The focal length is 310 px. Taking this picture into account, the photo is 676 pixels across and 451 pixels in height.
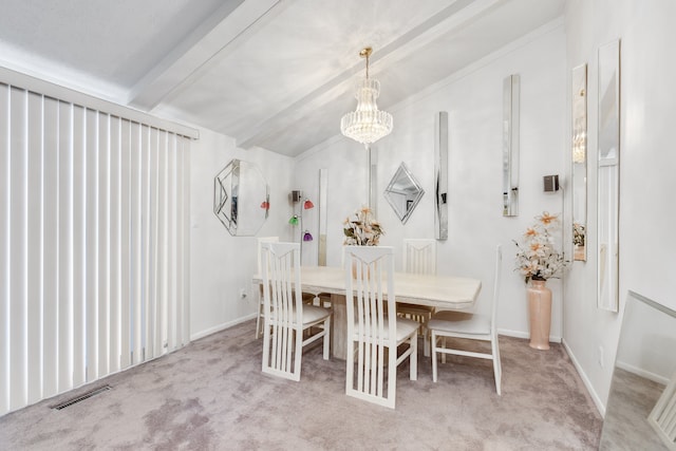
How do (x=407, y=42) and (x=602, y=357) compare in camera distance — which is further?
(x=407, y=42)

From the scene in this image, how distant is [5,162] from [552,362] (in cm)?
438

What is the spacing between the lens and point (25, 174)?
2.05 metres

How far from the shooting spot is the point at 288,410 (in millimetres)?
2014

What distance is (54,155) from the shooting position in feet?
7.18

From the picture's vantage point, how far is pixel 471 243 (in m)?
3.63

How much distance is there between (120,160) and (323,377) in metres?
2.43

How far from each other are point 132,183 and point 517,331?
4.10 m

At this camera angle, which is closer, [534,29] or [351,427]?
[351,427]

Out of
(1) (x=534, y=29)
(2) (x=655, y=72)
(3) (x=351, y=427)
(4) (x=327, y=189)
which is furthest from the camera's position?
(4) (x=327, y=189)

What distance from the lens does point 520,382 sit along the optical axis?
238cm

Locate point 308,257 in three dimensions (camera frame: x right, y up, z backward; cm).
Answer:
(-46, -50, -491)

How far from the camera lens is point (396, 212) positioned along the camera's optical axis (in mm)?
4160

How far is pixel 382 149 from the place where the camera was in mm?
4289

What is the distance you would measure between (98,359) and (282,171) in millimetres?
3112

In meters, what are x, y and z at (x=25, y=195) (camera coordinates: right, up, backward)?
(-2.06, 0.20, -2.05)

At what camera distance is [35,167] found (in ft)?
6.86

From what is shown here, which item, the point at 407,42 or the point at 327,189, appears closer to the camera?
the point at 407,42

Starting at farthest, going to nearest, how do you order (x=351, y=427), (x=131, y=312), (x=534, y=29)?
(x=534, y=29), (x=131, y=312), (x=351, y=427)

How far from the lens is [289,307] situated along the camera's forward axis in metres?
2.52

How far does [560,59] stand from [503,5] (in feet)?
3.17

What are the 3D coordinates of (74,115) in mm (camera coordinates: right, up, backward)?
(-1939, 808, -2289)

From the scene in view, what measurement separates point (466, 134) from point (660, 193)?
8.15ft
